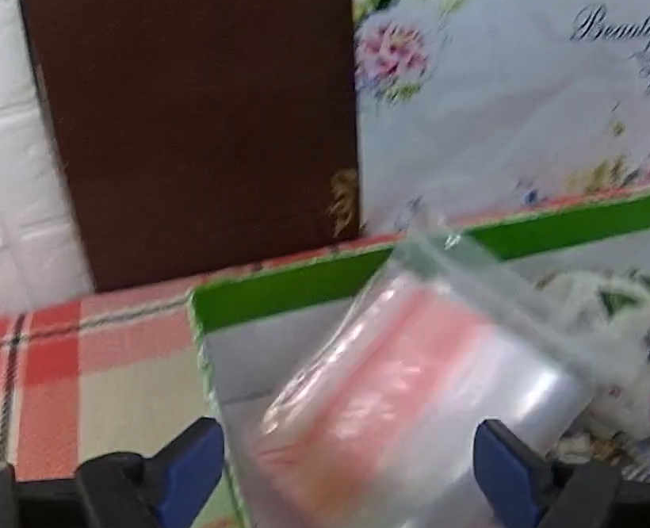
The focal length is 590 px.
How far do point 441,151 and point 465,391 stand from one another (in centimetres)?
21.3

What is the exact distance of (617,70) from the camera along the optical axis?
0.373 meters

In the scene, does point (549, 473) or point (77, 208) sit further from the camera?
point (77, 208)

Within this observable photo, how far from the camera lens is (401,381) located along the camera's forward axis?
197 millimetres

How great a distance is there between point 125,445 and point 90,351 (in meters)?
0.072

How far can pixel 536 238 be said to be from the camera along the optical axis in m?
0.264

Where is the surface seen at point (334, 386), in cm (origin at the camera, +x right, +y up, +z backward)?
(0.3, -4.3, -20.7)

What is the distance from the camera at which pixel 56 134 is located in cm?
29.0

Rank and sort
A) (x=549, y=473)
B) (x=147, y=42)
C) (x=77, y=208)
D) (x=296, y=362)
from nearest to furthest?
(x=549, y=473)
(x=296, y=362)
(x=147, y=42)
(x=77, y=208)

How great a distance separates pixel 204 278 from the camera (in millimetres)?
353

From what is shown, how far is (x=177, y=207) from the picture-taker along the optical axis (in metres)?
0.334

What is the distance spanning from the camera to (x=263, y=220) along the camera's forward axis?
35.5 centimetres

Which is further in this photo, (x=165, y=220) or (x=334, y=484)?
(x=165, y=220)

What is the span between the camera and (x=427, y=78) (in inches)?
13.06

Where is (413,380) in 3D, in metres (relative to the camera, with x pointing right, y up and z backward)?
(0.030, -0.039, -0.195)

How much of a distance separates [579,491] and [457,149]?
310 mm

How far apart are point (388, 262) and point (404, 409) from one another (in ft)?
0.196

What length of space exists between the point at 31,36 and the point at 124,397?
18.8 cm

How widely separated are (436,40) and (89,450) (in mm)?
282

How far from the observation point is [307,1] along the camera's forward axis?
11.36 inches

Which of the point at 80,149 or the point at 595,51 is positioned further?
the point at 595,51

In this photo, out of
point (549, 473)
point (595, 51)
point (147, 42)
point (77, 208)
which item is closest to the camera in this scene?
point (549, 473)

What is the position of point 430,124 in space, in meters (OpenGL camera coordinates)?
(0.064, 0.085, -0.352)
